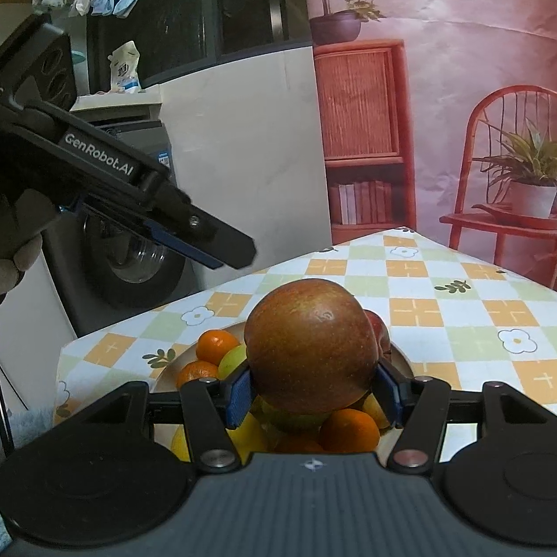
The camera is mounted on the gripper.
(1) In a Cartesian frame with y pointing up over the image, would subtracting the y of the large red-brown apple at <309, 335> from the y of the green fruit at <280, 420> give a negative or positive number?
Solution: Negative.
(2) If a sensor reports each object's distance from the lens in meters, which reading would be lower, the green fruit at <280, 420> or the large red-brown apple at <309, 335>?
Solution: The large red-brown apple.
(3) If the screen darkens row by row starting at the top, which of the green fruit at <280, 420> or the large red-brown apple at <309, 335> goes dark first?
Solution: The large red-brown apple.
